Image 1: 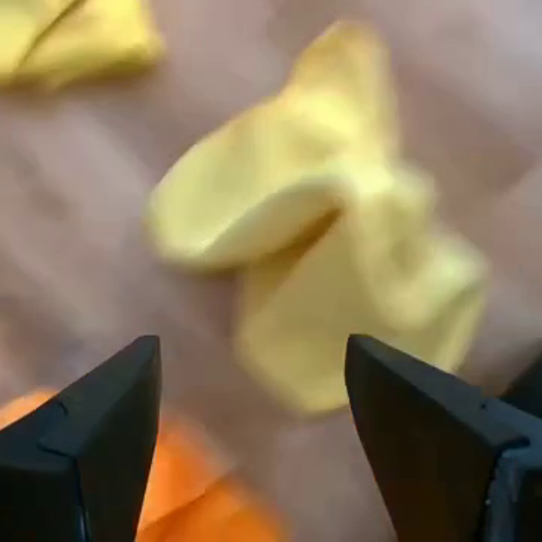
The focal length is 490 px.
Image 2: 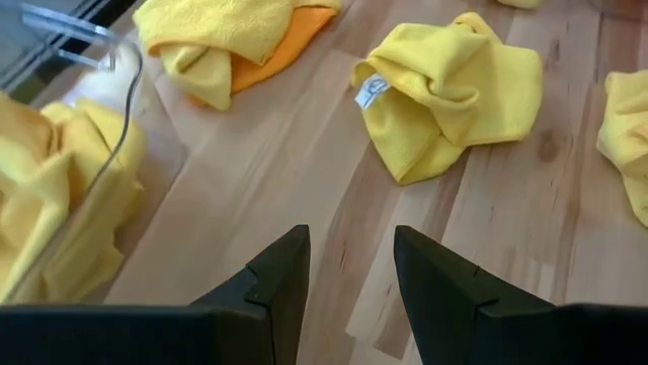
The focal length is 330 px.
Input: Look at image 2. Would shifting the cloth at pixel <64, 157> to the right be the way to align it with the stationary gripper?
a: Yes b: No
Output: a
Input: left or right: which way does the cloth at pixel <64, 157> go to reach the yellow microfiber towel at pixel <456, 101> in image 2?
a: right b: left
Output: a
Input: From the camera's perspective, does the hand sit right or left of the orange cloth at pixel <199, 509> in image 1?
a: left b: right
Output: b
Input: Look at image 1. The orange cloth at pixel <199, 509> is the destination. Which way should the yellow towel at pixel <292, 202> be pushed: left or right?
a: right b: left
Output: b
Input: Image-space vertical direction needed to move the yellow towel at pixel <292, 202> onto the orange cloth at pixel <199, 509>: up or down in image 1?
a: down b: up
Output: a
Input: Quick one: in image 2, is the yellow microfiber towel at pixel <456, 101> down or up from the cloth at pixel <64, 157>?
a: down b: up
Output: b
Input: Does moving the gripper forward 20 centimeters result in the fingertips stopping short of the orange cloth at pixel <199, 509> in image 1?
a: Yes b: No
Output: b
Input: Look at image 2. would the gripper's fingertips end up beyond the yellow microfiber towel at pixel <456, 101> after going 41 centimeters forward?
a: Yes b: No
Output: a
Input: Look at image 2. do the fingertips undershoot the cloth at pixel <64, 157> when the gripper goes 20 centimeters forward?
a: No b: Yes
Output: a
